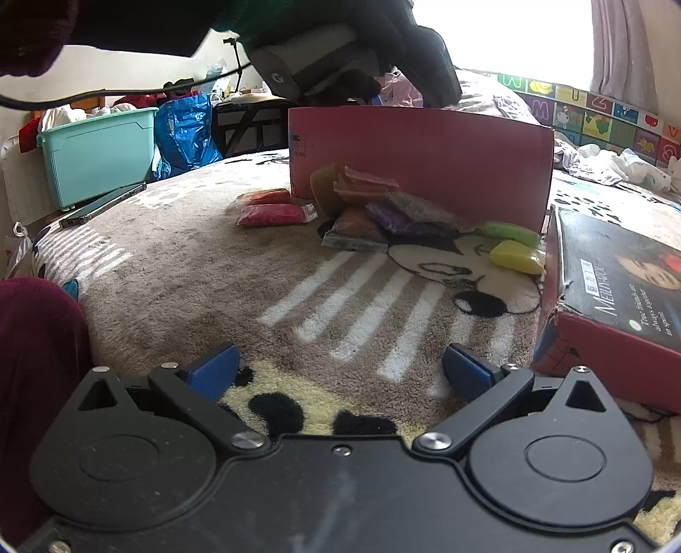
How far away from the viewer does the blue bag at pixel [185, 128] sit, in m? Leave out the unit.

1.083

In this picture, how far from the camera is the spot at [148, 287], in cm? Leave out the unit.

19.3

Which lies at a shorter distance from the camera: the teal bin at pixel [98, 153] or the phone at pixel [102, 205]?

phone

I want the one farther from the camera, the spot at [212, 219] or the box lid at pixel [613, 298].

spot at [212, 219]

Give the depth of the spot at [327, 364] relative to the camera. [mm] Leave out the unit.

137

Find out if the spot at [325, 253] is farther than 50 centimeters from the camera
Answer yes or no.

No

